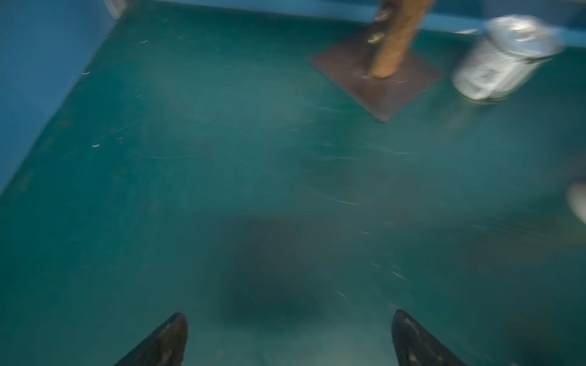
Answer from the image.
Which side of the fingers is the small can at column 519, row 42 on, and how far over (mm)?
Around 255 mm right.
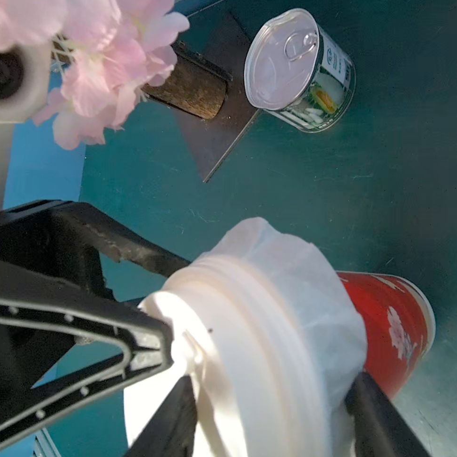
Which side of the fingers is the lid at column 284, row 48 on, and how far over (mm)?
Around 12 mm right.
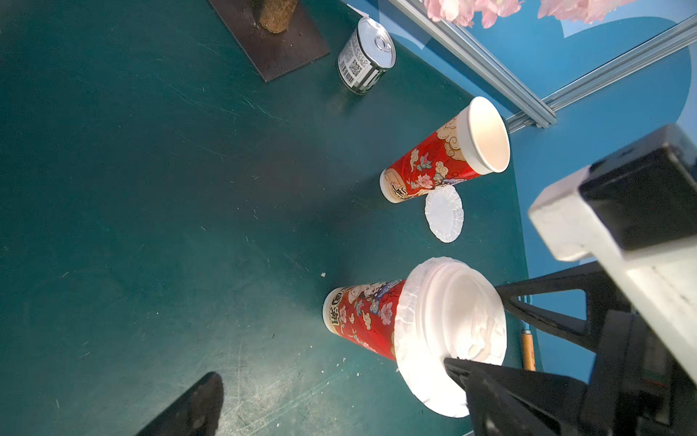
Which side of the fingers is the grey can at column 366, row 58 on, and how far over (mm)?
Around 34 mm right.
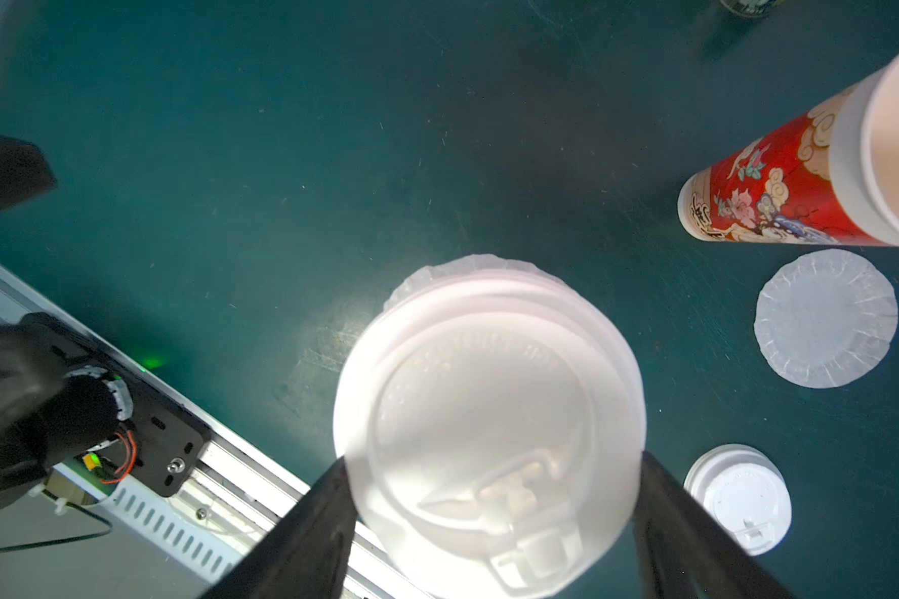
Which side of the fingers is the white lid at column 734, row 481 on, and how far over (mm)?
Around 224 mm right.
